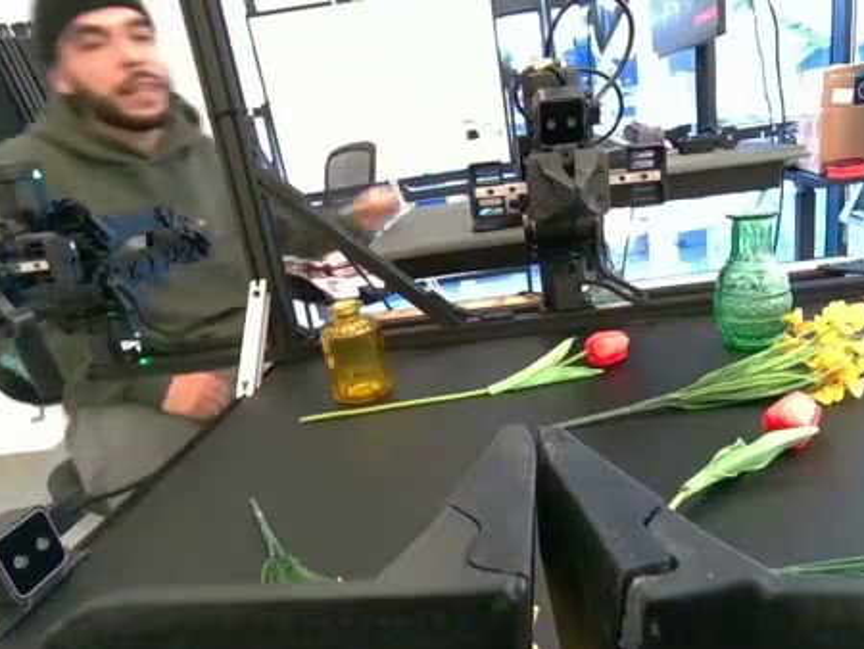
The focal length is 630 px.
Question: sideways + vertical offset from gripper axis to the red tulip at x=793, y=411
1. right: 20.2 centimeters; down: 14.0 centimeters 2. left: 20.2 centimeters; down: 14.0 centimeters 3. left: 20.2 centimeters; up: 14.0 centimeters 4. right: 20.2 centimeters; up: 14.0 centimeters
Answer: 1

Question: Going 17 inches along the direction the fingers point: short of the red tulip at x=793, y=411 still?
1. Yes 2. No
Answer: 2

